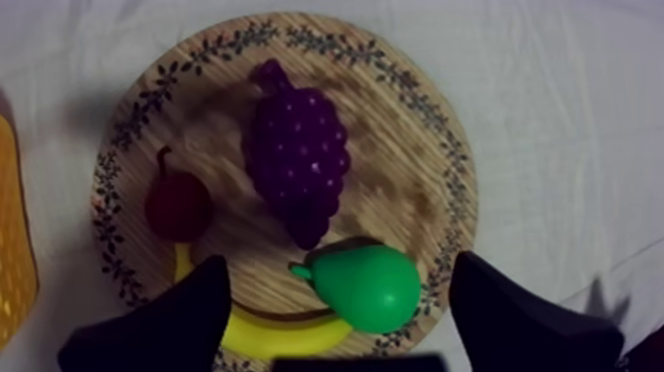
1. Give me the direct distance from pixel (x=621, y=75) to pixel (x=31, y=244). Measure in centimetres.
68.9 centimetres.
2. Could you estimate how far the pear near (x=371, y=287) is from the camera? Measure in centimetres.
26.3 centimetres.
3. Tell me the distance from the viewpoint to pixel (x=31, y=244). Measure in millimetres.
258 millimetres.
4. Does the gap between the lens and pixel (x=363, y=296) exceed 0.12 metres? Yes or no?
Yes.
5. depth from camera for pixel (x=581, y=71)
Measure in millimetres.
363 millimetres.
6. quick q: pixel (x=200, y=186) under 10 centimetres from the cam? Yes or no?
No.
